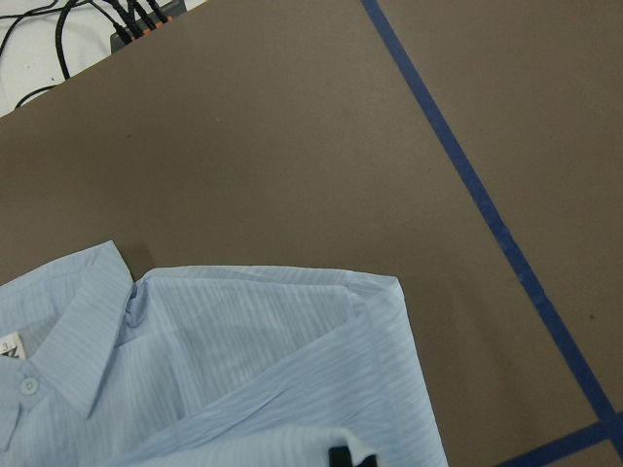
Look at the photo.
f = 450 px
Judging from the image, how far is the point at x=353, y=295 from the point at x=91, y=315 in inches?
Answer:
Approx. 7.6 inches.
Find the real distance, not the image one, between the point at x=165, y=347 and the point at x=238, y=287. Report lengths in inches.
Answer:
Approx. 2.6 inches.
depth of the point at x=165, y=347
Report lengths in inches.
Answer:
Approx. 12.4 inches.
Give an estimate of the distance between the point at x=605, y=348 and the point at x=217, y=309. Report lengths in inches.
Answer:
Approx. 9.6 inches.
